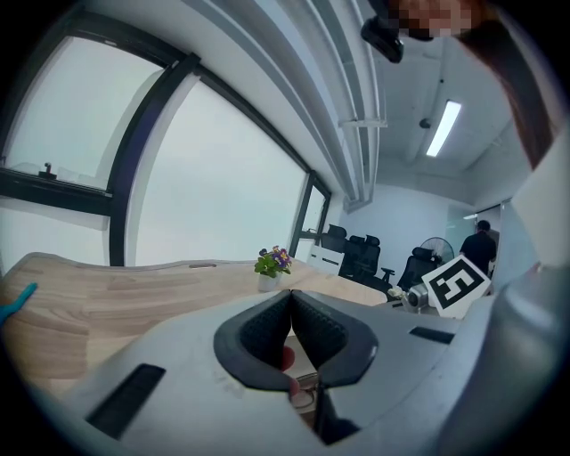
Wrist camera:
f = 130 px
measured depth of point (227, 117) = 74.0 centimeters
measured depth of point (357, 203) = 314.3 centimeters
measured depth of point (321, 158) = 135.0 centimeters
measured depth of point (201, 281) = 39.2 centimeters
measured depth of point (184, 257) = 75.6 centimeters
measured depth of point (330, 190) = 233.6 centimeters
